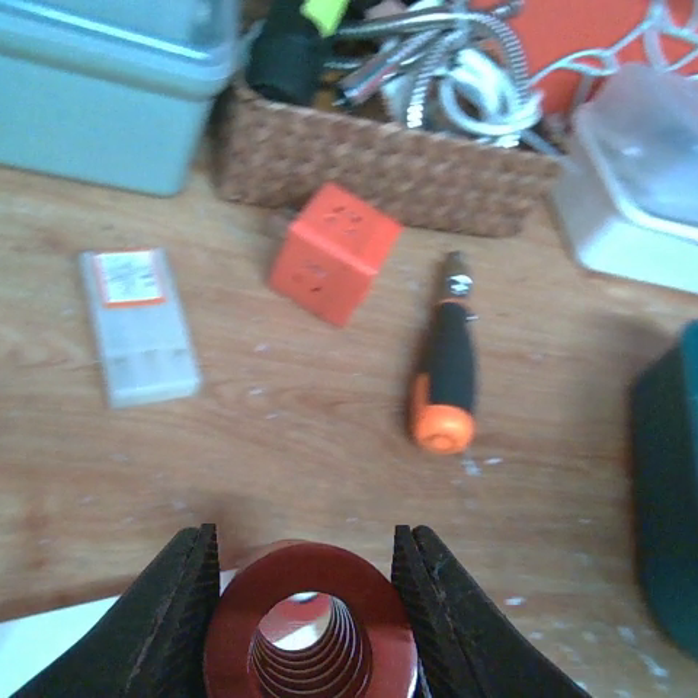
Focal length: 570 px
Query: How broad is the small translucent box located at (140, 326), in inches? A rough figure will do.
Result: ~2 in
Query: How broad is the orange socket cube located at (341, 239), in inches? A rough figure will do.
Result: ~2 in
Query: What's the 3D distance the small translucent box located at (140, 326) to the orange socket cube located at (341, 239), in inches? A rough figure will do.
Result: ~5 in
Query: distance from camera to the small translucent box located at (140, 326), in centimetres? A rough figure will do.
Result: ~31 cm
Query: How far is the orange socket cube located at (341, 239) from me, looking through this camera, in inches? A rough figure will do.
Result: ~13 in
